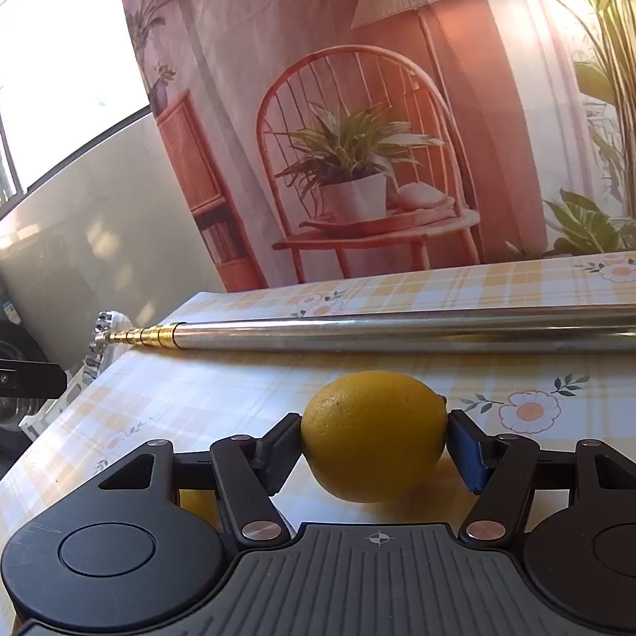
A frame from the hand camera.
measured depth of the lemon at pixel (373, 430): 115 mm
the lemon at pixel (373, 430) grasp width: 47 mm
